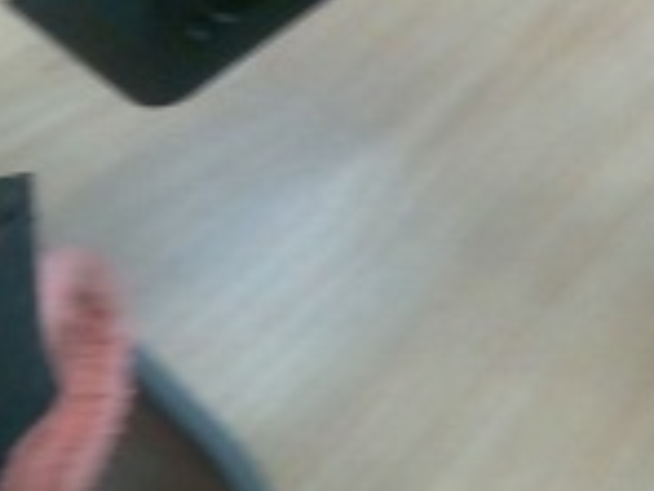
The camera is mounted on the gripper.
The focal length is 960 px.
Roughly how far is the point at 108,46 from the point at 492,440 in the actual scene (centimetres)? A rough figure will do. About 18 cm.
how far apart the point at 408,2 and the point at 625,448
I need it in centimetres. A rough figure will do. approx 17 cm
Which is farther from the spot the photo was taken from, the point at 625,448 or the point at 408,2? The point at 408,2, I'd say.
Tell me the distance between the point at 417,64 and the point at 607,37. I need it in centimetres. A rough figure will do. Just about 8 cm.
